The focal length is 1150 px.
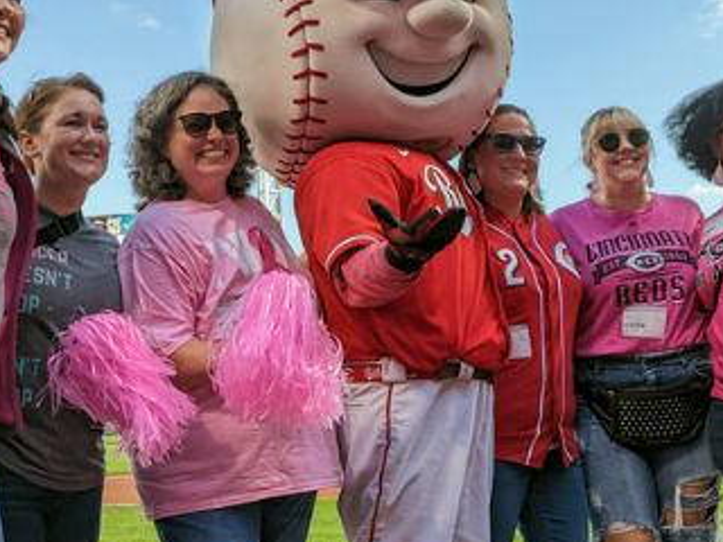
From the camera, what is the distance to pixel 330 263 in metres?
2.81

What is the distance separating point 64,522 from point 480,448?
1075mm

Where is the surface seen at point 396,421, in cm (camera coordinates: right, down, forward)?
(9, 37, 286)

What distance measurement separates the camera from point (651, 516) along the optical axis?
3563 millimetres

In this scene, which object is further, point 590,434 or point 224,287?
point 590,434

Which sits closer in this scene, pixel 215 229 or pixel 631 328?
pixel 215 229

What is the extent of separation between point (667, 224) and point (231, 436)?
1753 millimetres

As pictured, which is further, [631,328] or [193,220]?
[631,328]

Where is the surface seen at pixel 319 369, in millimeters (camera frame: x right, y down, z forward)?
(-98, 229, 2703)

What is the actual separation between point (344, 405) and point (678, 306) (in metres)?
1.28

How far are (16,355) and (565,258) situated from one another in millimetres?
1769

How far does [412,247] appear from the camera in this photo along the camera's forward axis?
8.31 ft

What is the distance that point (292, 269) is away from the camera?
10.2ft

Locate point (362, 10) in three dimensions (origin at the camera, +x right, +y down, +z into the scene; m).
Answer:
(0.00, -0.71, 3.13)

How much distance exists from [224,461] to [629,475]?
140 centimetres

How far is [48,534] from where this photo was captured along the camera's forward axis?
2.96 m

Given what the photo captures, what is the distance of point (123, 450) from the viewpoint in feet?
9.24

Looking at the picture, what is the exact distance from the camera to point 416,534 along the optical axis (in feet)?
9.25

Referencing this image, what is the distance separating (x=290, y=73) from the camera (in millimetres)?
3126

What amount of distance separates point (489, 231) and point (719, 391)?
2.69 feet

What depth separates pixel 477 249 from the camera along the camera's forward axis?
10.3ft
